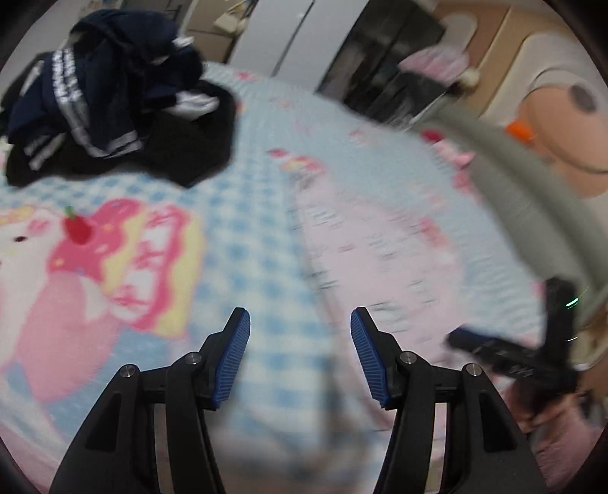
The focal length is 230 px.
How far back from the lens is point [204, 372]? About 2.7 inches.
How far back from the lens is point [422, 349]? About 7.1 inches.
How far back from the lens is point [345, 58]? About 56.6 inches.
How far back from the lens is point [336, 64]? About 58.4 inches.
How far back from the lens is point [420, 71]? About 51.7 inches.
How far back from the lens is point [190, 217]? About 6.9 inches.
